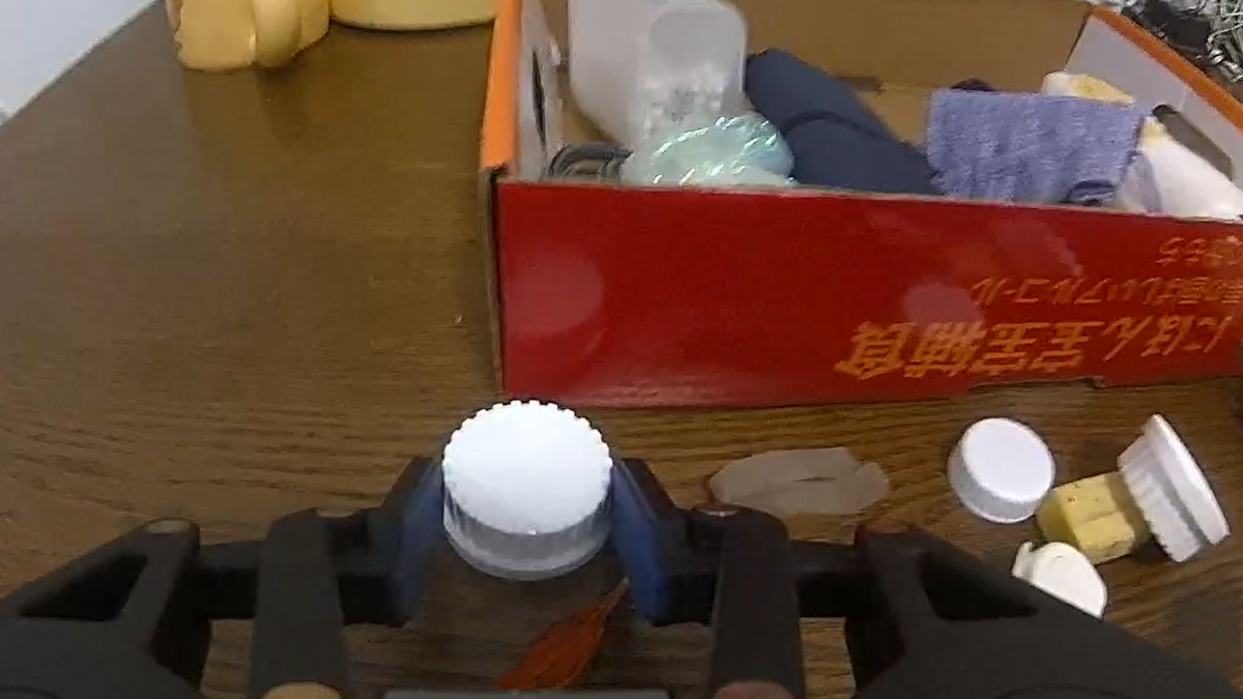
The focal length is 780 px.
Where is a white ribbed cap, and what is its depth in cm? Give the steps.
Position in the image: (526, 471)
Edge pixels: (526, 401), (526, 579)
Apparent size = 579 − 401 = 178 px
Actual size ≈ 3.6 cm
Depth = focal length × actual size / apparent size = 780 × 3.6 / 178 = 15.8 cm
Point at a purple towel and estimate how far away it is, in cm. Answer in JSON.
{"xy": [992, 144], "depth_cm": 23.6}
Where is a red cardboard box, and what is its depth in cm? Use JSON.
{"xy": [630, 298], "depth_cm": 17.2}
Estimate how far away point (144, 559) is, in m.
0.085
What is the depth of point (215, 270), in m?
0.251
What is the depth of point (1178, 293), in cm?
17.0
